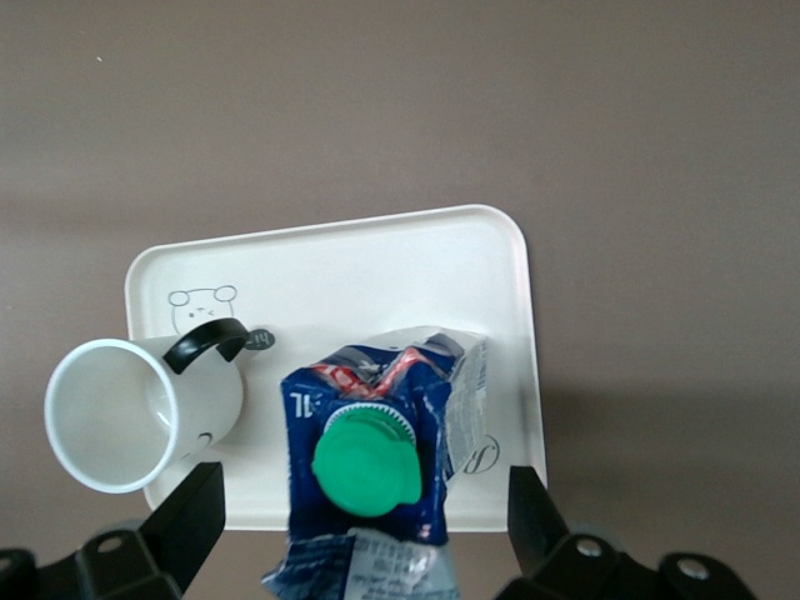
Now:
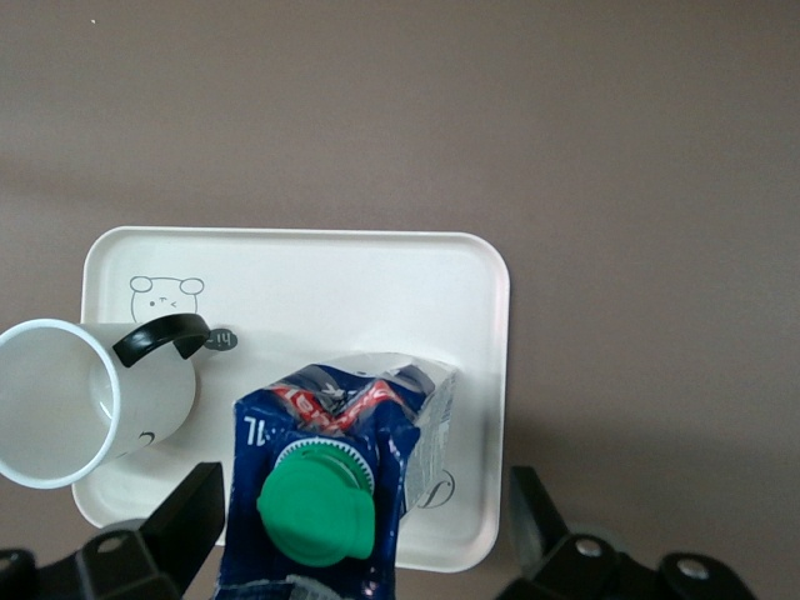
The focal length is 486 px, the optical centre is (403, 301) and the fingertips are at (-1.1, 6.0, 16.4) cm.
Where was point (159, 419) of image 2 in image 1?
[214, 420]
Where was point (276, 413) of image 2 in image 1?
[318, 386]
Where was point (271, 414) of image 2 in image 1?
[314, 388]
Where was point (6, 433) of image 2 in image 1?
[81, 447]
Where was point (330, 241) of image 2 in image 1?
[348, 232]
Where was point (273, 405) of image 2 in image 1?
[314, 380]
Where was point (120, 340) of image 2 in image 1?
[169, 350]
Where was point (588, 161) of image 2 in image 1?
[589, 116]
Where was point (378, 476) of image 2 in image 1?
[418, 430]
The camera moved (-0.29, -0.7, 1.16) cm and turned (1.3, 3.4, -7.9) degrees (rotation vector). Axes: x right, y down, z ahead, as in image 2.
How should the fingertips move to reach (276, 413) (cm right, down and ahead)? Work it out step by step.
Same point in image 1: (318, 386)
Lens distortion: small
Without the rotation = (318, 386) rotated by (-1.3, -3.4, 7.9) degrees = (276, 384)
Disparity in y = 384 − 413 = -29 px
Pixels from centre = 384 − 301 = 83 px
Depth = (focal length × move down − pixels from centre × move ahead) ÷ disparity = (486 × (-0.7) − 83 × 1.16) ÷ (-29) = (-340.2 − 96.28) ÷ (-29) = -436.48 ÷ (-29) = 15.1 cm
Right of the camera = (x − centre x) × depth ÷ focal length = (276 − 403) × 15.1 ÷ 486 = -3.9 cm
Down from the camera = (y − centre y) × depth ÷ focal length = (413 − 301) × 15.1 ÷ 486 = 3.5 cm
From the fingertips = (right, down, depth) − fingertips = (-3.9, 3.5, 15.1) − (-1.1, 6.0, 16.4) = (-2.8, -2.5, -1.3) cm
If I closed now, would that point be between the fingertips? no
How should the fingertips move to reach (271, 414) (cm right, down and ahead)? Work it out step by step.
Same point in image 1: (314, 388)
Lens distortion: small
Without the rotation = (314, 388) rotated by (-1.3, -3.4, 7.9) degrees = (271, 385)
Disparity in y = 385 − 414 = -29 px
Pixels from centre = 385 − 301 = 84 px
Depth = (focal length × move down − pixels from centre × move ahead) ÷ disparity = (486 × (-0.7) − 84 × 1.16) ÷ (-29) = (-340.2 − 97.44) ÷ (-29) = -437.64 ÷ (-29) = 15.1 cm
Right of the camera = (x − centre x) × depth ÷ focal length = (271 − 403) × 15.1 ÷ 486 = -4.1 cm
Down from the camera = (y − centre y) × depth ÷ focal length = (414 − 301) × 15.1 ÷ 486 = 3.5 cm
From the fingertips = (right, down, depth) − fingertips = (-4.1, 3.5, 15.1) − (-1.1, 6.0, 16.4) = (-3.0, -2.5, -1.3) cm
If I closed now, would that point be between the fingertips? no
